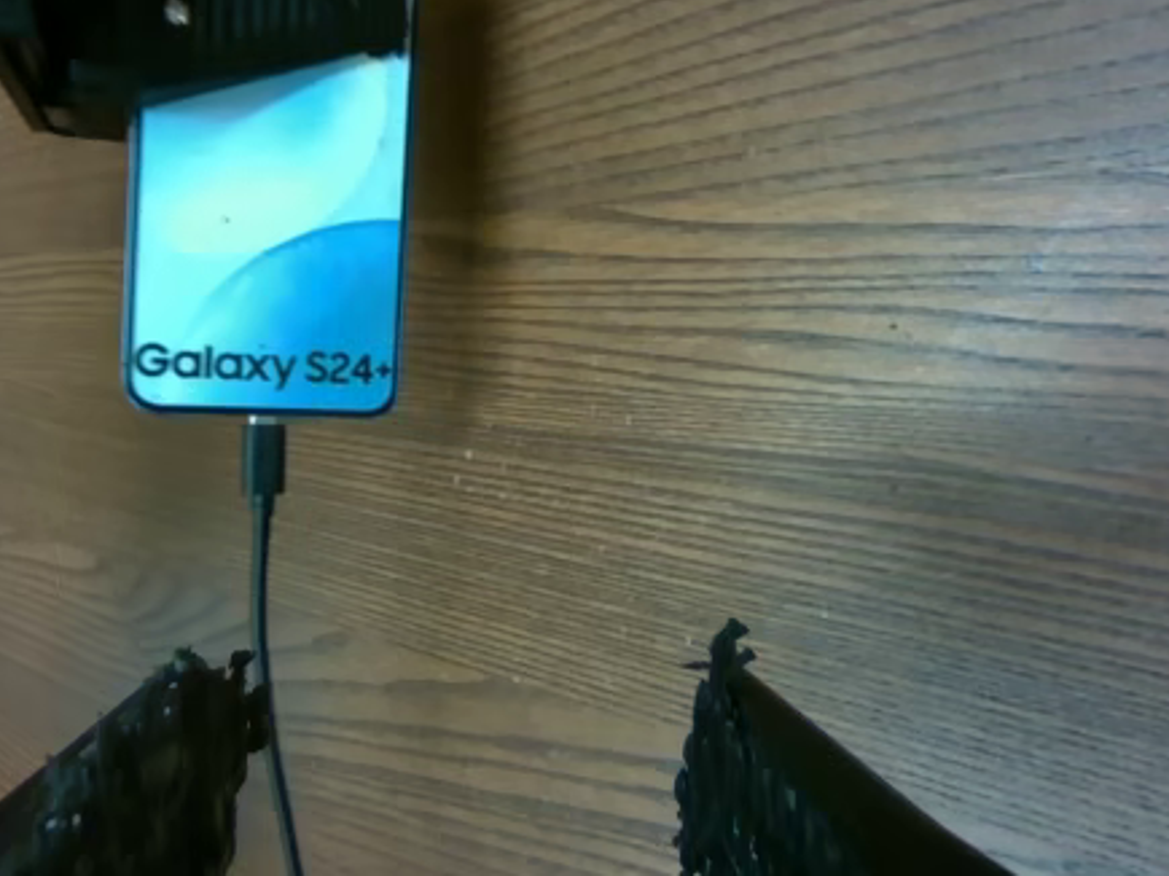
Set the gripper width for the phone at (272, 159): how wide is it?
0.073 m, roughly.
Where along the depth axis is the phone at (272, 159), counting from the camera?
Its depth is about 0.236 m.
